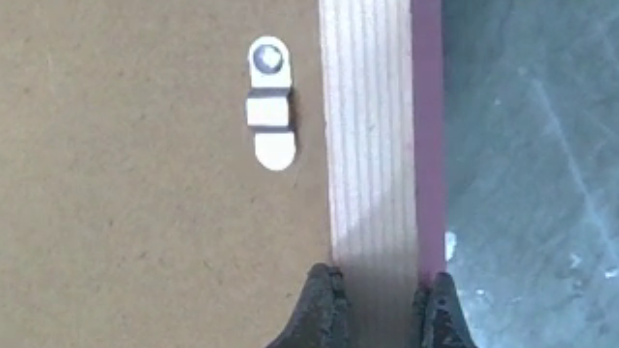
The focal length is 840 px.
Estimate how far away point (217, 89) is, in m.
0.17
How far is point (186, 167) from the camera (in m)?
0.17
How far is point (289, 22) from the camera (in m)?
0.16
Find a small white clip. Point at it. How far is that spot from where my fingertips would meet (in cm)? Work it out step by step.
Where the fingertips would meet: at (396, 287), depth: about 14.9 cm
Small white clip: at (271, 57), depth: about 16.3 cm
Ahead = object depth - fingertip depth = 16.3 - 14.9 = 1.4 cm
Right of the fingertips: about -2.5 cm
Down from the fingertips: about -4.3 cm
Distance = sqrt(ahead^2 + right^2 + down^2) = sqrt(1.4^2 + (-2.5)^2 + (-4.3)^2) = 5.2 cm
